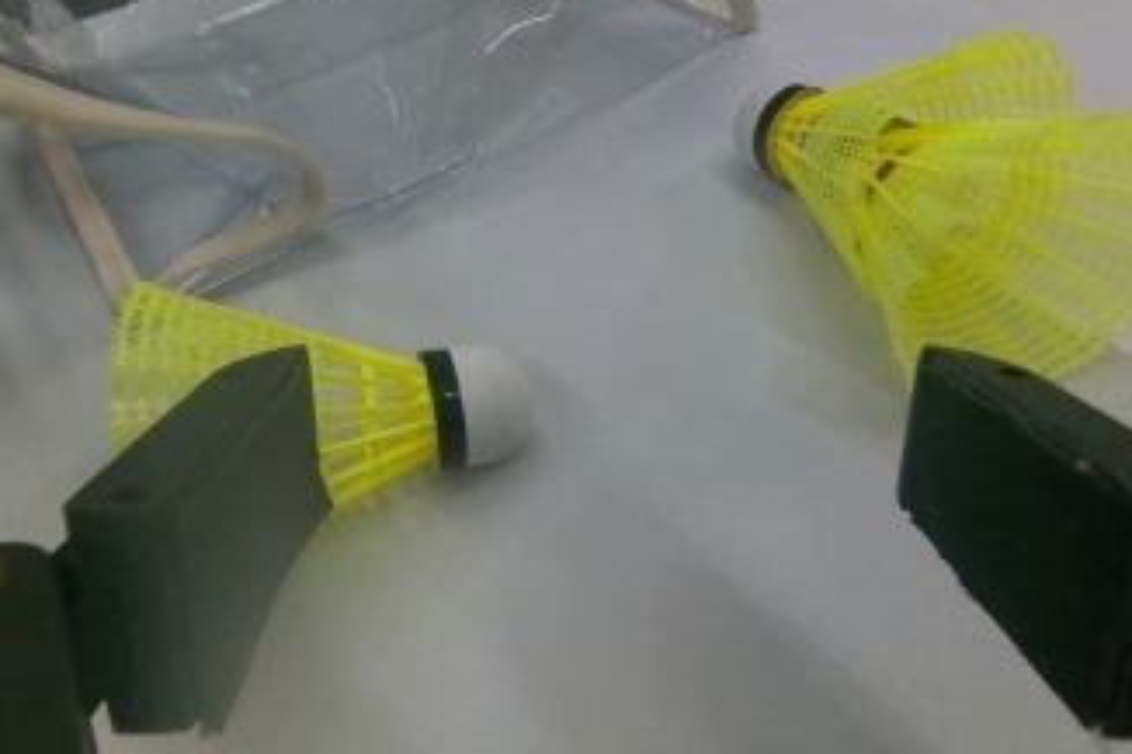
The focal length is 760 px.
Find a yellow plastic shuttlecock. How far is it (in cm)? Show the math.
Location: (1008, 206)
Endpoints: (911, 67), (1111, 338)
Span in the image = √((1111 - 911)² + (338 - 67)²) = 337 px
Real span ≈ 7.4 cm
Distance from the camera = focal length · real span / span in the image = 760 · 7.4 / 337 = 16.7 cm
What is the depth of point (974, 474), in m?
0.083
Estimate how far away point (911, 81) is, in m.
0.170
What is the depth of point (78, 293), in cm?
23.9
